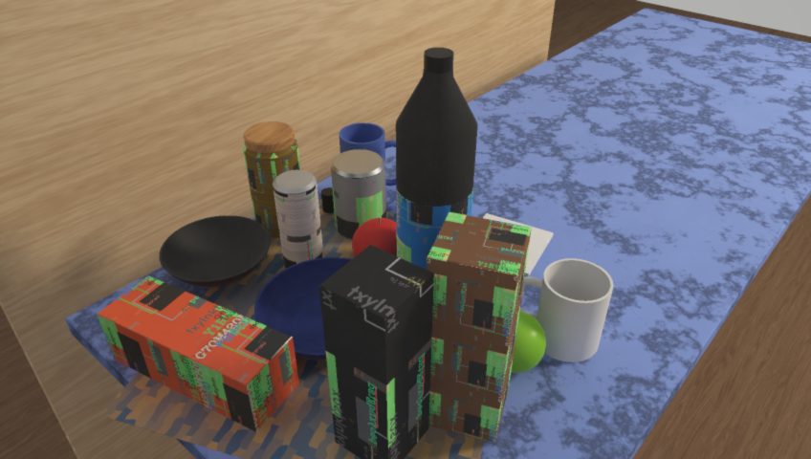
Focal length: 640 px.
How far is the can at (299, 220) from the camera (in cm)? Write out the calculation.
Actual span ≈ 11.7 cm
Edge pixels: (292, 170), (305, 260)
Span in the image = sqrt((305 - 292)^2 + (260 - 170)^2) = 91 px
Depth = focal length * actual span / span in the image = 640 * 11.7 / 91 = 82.3 cm
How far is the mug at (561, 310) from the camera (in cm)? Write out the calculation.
Actual span ≈ 11.2 cm
Edge pixels: (550, 355), (574, 259)
Span in the image = sqrt((574 - 550)^2 + (355 - 259)^2) = 99 px
Depth = focal length * actual span / span in the image = 640 * 11.2 / 99 = 72.4 cm
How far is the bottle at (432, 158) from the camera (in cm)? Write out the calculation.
Actual span ≈ 8.4 cm
Edge pixels: (396, 158), (474, 158)
Span in the image = 474 - 396 = 78 px
Depth = focal length * actual span / span in the image = 640 * 8.4 / 78 = 68.9 cm
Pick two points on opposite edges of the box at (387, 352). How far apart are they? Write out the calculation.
Actual span ≈ 9.3 cm
Edge pixels: (326, 350), (430, 354)
Span in the image = sqrt((430 - 326)^2 + (354 - 350)^2) = 104 px
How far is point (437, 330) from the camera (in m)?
0.57
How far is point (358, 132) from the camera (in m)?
0.96
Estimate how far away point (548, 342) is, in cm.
72.0
